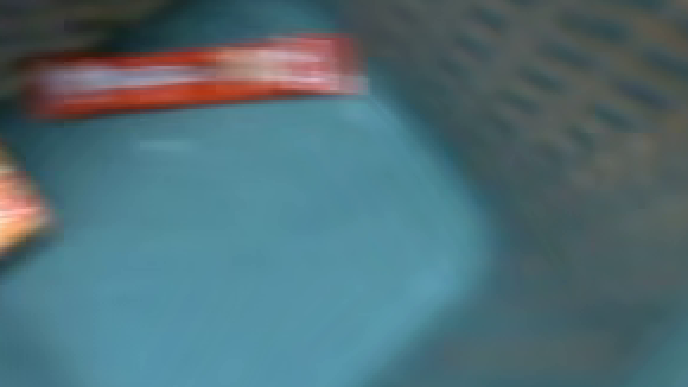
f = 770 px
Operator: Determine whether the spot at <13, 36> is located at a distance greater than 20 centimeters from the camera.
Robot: yes
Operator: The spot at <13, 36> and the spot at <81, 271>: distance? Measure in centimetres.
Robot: 11.3
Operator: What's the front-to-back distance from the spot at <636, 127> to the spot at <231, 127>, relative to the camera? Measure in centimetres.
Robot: 12.7
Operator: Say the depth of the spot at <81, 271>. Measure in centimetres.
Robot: 39.8
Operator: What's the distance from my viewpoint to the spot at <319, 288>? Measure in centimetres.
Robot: 40.9
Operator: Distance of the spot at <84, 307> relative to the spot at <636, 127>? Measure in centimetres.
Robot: 27.4
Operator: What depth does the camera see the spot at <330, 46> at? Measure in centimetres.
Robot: 43.6
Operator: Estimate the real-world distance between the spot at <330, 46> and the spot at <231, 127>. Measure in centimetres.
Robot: 7.0
